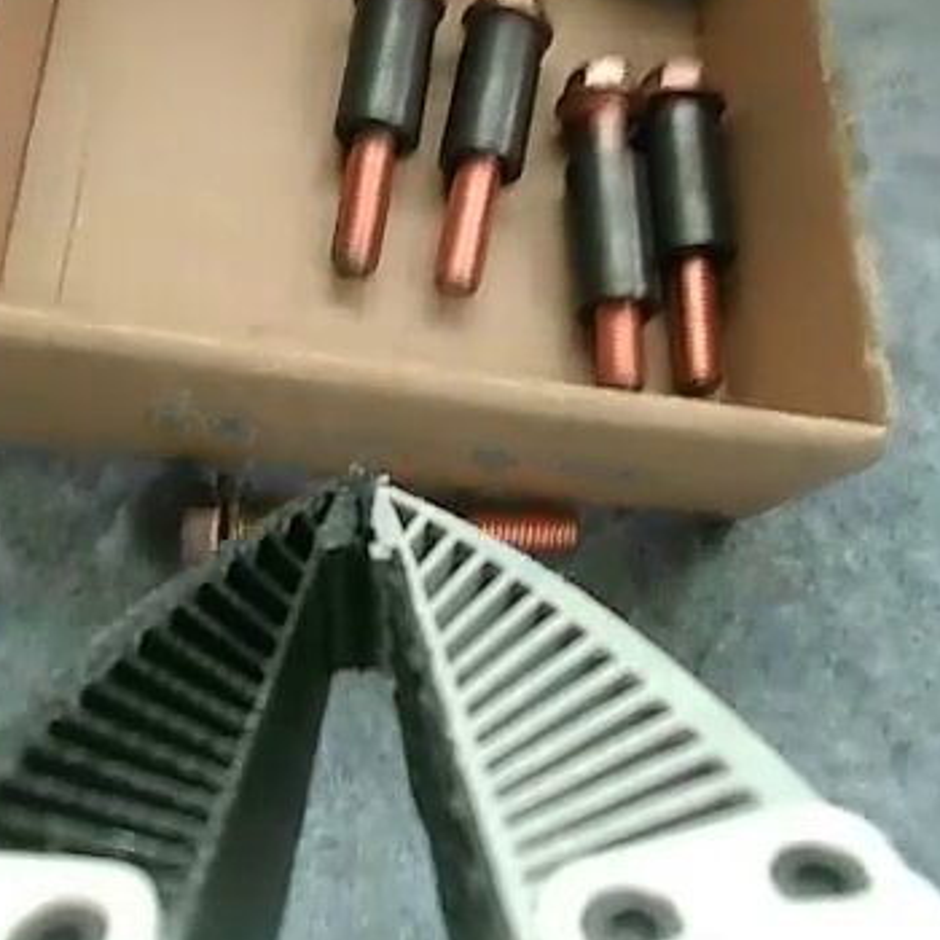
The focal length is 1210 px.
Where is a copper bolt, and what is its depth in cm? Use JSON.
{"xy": [366, 183], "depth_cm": 23.8}
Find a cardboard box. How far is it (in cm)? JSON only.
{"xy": [127, 291], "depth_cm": 22.9}
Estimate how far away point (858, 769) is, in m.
0.224
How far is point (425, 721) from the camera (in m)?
0.099
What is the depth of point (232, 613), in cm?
10.8
